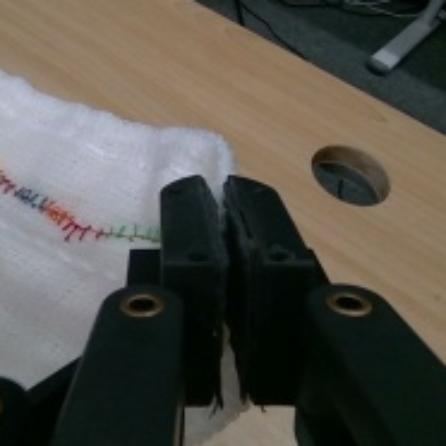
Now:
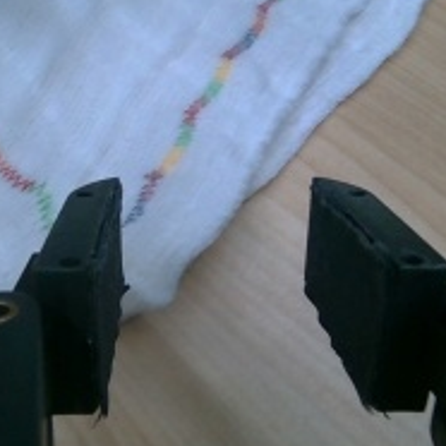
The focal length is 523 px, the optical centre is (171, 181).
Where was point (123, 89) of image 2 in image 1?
out of view
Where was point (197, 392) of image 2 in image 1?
out of view
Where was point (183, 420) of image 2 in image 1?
out of view
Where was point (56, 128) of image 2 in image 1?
out of view
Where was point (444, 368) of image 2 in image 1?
on the gripper
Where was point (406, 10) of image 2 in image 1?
hidden
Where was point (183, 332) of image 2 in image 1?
out of view
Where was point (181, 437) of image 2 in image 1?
out of view
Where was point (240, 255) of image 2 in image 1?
out of view
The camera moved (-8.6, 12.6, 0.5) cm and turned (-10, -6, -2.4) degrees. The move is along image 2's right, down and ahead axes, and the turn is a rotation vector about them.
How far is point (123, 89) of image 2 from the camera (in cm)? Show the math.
In image 1: out of view, so can't triangulate
Depth by eye ≈ 18.0 cm
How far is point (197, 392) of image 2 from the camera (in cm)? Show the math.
In image 1: out of view, so can't triangulate
Depth by eye ≈ 13.7 cm
